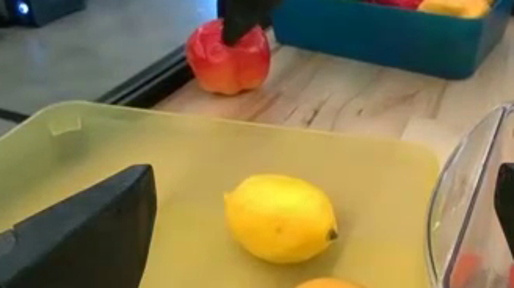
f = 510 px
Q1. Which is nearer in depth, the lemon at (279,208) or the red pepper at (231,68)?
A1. The lemon

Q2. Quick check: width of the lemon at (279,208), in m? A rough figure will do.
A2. Roughly 0.06 m

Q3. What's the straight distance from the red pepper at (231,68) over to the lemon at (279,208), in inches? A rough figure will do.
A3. Roughly 8 in

